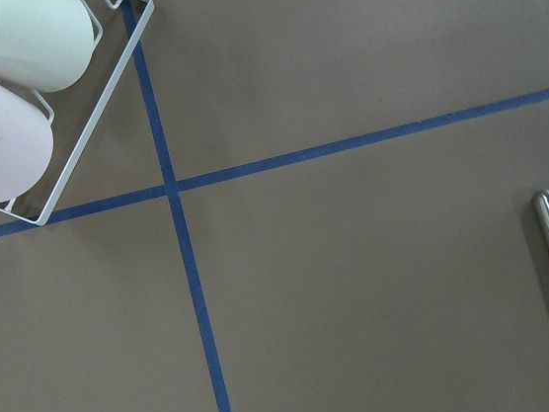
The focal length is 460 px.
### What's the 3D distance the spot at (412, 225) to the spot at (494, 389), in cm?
15.4 cm

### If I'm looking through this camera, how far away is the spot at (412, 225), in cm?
41.0 cm

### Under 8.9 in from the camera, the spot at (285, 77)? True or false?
False

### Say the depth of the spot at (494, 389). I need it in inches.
15.4 in

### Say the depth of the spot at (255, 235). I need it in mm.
396 mm

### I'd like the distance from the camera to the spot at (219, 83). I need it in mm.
418 mm

